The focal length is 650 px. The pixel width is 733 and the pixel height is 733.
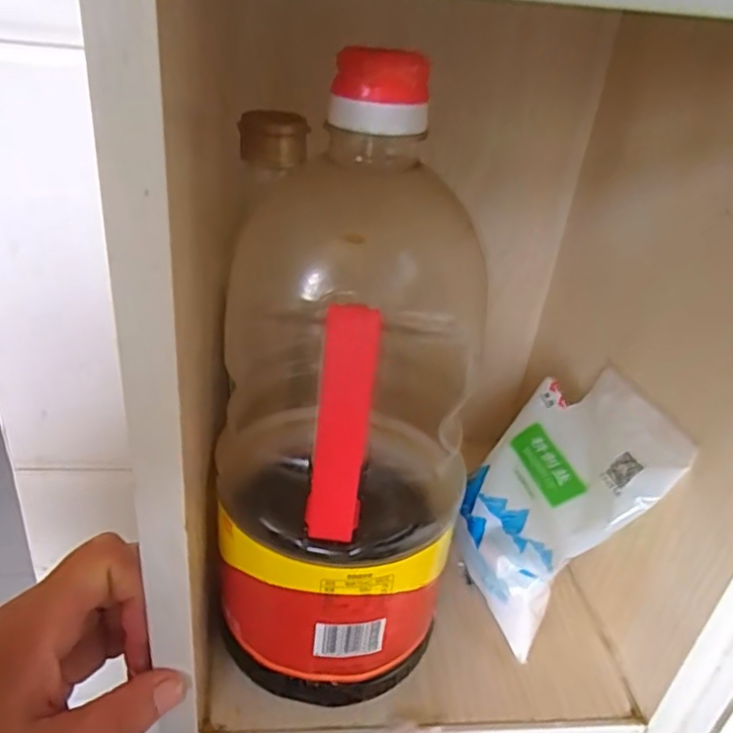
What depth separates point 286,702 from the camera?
0.310 meters

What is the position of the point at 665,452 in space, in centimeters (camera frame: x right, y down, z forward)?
(14.2, 4.1, 31.1)

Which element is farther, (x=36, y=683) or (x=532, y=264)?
(x=532, y=264)

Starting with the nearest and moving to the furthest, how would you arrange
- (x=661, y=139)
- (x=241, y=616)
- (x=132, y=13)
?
(x=132, y=13) → (x=241, y=616) → (x=661, y=139)

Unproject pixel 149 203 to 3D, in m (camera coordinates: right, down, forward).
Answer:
(-0.056, -0.042, 0.166)

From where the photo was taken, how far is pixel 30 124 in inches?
15.16

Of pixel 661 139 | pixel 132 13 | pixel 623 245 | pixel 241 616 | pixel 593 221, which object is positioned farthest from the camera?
pixel 593 221

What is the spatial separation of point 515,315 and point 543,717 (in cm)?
25.8

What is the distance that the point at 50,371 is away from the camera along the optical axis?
18.13 inches

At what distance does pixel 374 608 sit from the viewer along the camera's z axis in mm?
273

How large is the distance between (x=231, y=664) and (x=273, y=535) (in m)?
0.106

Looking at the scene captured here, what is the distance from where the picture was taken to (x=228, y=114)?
11.94 inches

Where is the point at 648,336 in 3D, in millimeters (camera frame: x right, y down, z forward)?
(146, -15, 340)

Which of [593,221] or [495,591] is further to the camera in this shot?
[593,221]

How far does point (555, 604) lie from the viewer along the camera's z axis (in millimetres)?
385

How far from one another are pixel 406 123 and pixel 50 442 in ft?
1.306

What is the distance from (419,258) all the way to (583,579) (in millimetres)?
257

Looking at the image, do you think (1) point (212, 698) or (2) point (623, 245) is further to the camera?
(2) point (623, 245)

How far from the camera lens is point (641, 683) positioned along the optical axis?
32.9 centimetres

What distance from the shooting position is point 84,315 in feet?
1.460

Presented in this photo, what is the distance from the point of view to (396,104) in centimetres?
21.0

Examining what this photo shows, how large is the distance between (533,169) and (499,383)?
0.163 m

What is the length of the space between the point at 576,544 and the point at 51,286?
0.361 m
